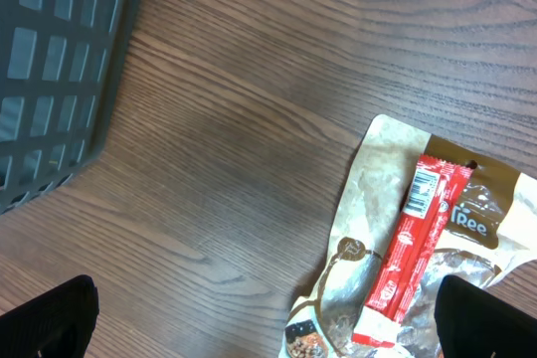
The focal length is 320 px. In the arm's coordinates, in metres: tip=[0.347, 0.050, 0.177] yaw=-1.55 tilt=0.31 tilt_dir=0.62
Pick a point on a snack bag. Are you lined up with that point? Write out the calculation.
Snack bag: at (505, 214)
Spot straight below the gripper: (299, 177)
Error right in the picture ≈ 0.149 m
Error up in the picture ≈ -0.015 m
Picture right, in the arm's axes = (cos(yaw), sin(yaw)) = (cos(-1.55), sin(-1.55)) = (0.021, -1.000)
Picture up, in the arm's axes = (-sin(yaw), cos(yaw)) = (1.000, 0.021)
Move = error right × picture right + error up × picture up = 0.149 × (0.021, -1.000) + (-0.015) × (1.000, 0.021) = (-0.012, -0.149) m
Target = tip + move = (0.347, 0.050) + (-0.012, -0.149) = (0.335, -0.099) m
Length of the move = √((-0.012)² + (-0.149)²) = 0.149 m
Lined up (within 0.02 m)? 0.149 ≥ 0.02, so no
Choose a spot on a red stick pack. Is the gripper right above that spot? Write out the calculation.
Red stick pack: at (442, 177)
Spot straight below the gripper: (299, 177)
Error right in the picture ≈ 0.097 m
Error up in the picture ≈ 0.012 m
Picture right, in the arm's axes = (cos(yaw), sin(yaw)) = (cos(-1.55), sin(-1.55)) = (0.021, -1.000)
Picture up, in the arm's axes = (-sin(yaw), cos(yaw)) = (1.000, 0.021)
Move = error right × picture right + error up × picture up = 0.097 × (0.021, -1.000) + 0.012 × (1.000, 0.021) = (0.014, -0.097) m
Target = tip + move = (0.347, 0.050) + (0.014, -0.097) = (0.361, -0.047) m
Length of the move = √(0.014² + (-0.097)²) = 0.098 m
Lined up (within 0.02 m)? 0.098 ≥ 0.02, so no
